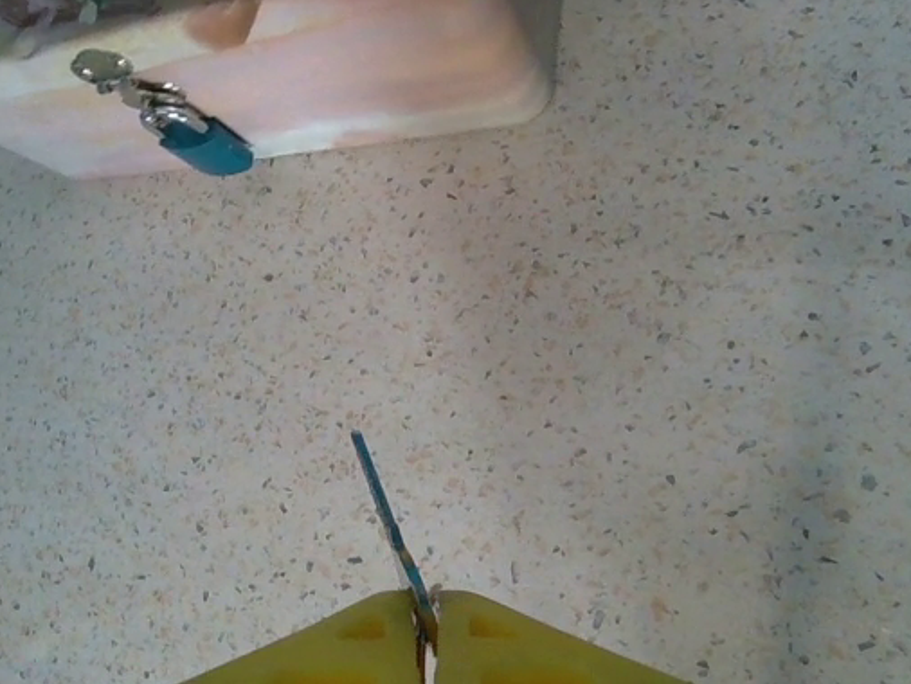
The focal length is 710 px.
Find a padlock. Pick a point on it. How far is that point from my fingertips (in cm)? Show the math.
Where the fingertips would meet: at (427, 629), depth: about 9.3 cm
Padlock: at (191, 135), depth: about 24.7 cm
Forward = object depth - fingertip depth = 24.7 - 9.3 = 15.4 cm
Right of the fingertips: about -8.0 cm
Down from the fingertips: about -11.6 cm
Total distance = sqrt(forward^2 + right^2 + down^2) = sqrt(15.4^2 + (-8.0)^2 + (-11.6)^2) = 20.9 cm
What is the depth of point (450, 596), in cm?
8.8
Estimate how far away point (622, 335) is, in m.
0.206
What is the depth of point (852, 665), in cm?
16.7
